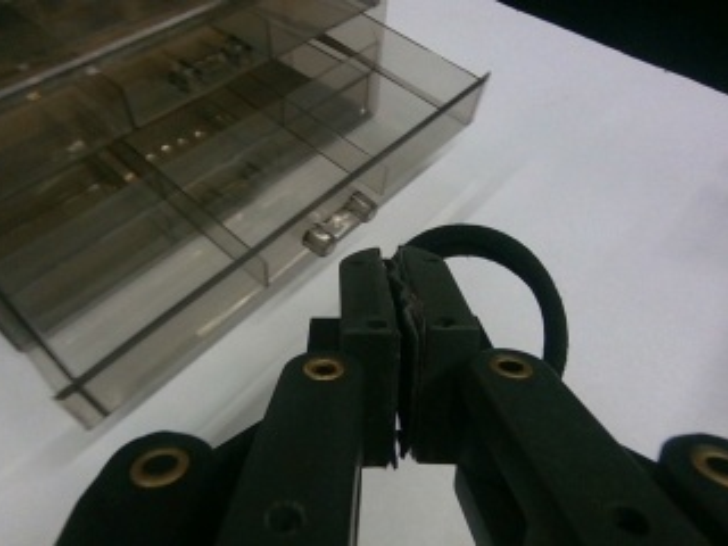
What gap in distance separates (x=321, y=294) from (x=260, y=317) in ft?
0.101

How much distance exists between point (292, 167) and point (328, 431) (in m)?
0.229

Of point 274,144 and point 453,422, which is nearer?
point 453,422

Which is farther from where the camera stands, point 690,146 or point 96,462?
point 690,146

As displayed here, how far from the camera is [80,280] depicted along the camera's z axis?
20.0 cm

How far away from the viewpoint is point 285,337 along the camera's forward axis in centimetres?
21.7

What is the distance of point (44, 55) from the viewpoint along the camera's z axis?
0.511 ft

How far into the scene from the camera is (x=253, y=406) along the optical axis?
197 millimetres

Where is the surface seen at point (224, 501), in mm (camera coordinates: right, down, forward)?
(-17, 28, 60)

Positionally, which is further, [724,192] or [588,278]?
[724,192]

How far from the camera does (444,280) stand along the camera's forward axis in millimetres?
92

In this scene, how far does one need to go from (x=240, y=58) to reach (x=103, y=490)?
191mm

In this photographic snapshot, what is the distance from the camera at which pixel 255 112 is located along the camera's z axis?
227 millimetres

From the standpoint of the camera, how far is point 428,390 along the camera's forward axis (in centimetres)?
8.0

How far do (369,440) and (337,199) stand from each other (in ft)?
0.406

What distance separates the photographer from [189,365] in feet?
0.674

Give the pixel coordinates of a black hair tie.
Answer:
[497,278]

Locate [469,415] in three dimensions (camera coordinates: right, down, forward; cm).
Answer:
(1.6, 2.2, 7.6)
